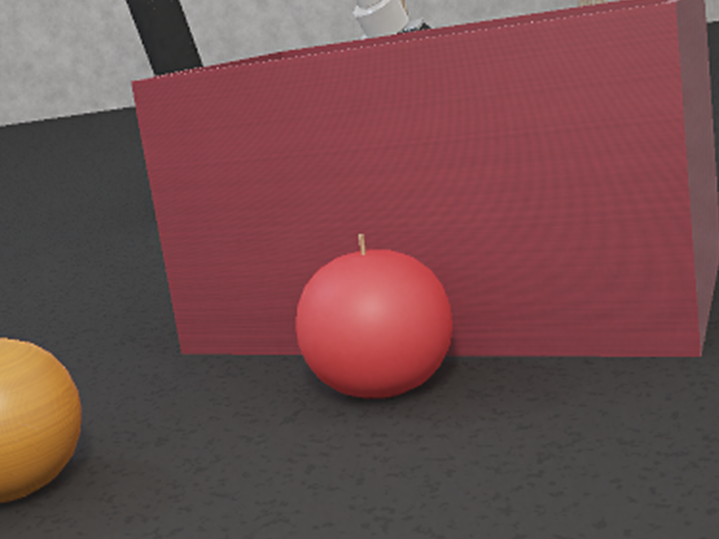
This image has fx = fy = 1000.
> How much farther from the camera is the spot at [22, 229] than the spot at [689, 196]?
approx. 71.1 cm
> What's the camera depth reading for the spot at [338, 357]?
approx. 47.2 cm
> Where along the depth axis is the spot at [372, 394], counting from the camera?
approx. 48.4 cm
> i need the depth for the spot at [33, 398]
approx. 41.7 cm
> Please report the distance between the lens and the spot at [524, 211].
approx. 51.2 cm
